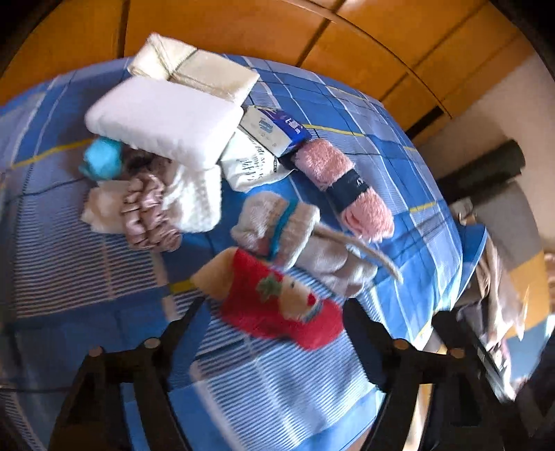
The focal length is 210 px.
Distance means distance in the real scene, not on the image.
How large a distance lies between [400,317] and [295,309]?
0.525ft

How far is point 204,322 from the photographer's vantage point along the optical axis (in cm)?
9.6

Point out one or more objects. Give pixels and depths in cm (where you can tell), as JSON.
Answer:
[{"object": "pink towel roll", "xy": [343, 187], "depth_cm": 19.0}, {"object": "grey socks", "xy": [305, 243], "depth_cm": 13.2}, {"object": "bed", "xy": [87, 278]}]

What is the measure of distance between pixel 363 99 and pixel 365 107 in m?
0.063

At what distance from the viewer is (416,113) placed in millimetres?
678

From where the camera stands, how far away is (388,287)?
0.204m

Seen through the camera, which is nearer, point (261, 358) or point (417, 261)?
point (261, 358)

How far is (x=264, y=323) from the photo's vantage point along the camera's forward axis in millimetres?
115

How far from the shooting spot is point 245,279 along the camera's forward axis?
0.111 meters

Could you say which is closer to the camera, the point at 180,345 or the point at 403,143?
the point at 180,345

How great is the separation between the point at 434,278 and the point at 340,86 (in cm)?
46.5

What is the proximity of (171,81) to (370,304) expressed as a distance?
0.845 ft

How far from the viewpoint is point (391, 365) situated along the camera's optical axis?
0.203ft

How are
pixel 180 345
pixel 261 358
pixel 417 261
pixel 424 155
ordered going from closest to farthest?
pixel 180 345 → pixel 261 358 → pixel 417 261 → pixel 424 155

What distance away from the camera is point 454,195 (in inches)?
32.25

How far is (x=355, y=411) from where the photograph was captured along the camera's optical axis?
0.446ft

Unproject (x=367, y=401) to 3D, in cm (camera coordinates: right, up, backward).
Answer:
(8.6, -15.0, -14.4)

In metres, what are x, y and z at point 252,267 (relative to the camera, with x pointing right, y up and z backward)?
(-0.013, -0.014, -0.114)
